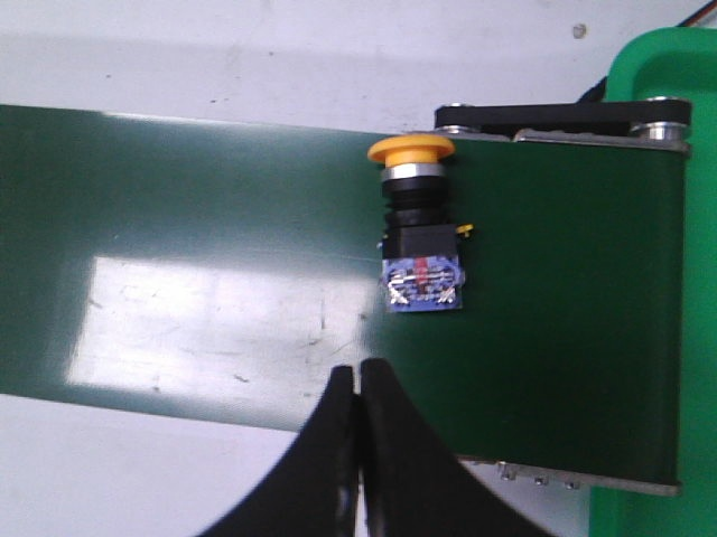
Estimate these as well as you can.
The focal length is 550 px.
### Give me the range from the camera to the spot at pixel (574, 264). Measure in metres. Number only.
0.25

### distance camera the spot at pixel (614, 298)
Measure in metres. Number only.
0.25

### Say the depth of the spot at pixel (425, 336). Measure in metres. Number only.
0.26

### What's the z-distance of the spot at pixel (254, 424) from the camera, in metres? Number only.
0.26

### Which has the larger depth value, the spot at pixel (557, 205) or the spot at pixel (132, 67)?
spot at pixel (132, 67)

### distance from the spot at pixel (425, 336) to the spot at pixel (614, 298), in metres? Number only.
0.09

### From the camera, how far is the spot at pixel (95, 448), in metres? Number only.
0.33

